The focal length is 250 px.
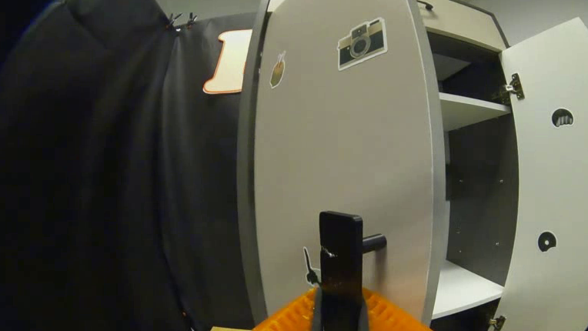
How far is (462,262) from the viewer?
9.00 inches

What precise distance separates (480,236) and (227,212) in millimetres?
320

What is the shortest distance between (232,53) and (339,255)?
0.355 metres

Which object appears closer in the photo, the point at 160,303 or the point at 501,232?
the point at 501,232

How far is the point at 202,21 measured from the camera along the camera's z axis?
346 millimetres

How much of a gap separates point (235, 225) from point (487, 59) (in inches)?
15.18

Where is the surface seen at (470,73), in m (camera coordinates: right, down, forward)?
(0.192, -0.125, 0.208)

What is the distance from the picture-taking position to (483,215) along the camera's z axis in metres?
0.199

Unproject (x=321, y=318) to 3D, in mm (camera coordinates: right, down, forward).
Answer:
(10, 85, 99)

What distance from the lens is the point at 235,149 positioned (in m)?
0.330

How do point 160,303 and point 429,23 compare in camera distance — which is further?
point 160,303

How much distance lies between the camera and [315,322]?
0.310 feet

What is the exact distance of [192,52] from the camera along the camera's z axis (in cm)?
34.0

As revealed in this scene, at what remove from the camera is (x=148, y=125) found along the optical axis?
0.305 m

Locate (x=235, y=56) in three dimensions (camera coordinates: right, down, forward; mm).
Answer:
(-94, -187, 335)

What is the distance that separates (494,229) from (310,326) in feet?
0.701

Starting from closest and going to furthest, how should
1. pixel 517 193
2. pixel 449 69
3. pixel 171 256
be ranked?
pixel 517 193 → pixel 449 69 → pixel 171 256

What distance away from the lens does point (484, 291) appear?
0.496 ft

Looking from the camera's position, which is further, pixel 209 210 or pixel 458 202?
pixel 209 210

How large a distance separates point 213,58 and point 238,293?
15.98 inches

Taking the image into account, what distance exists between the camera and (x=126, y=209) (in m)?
0.260

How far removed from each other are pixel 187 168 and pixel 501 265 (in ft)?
1.327

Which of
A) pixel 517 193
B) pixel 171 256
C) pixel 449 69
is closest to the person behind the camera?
pixel 517 193
